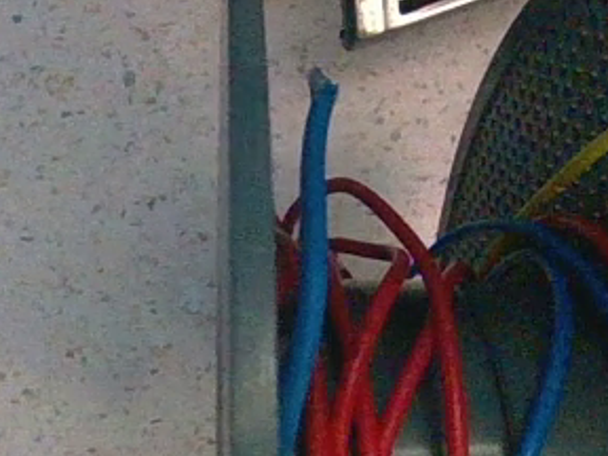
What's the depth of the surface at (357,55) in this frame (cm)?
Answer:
Somewhere near 27 cm.
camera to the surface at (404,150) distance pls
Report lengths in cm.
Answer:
I'd estimate 27 cm.
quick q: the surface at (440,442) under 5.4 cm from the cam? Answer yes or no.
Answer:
No.
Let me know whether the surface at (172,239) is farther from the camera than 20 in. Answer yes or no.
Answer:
No.
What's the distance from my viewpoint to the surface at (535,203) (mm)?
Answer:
Depth: 151 mm.
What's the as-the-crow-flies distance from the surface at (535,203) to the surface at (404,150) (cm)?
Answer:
Straight line: 12 cm.
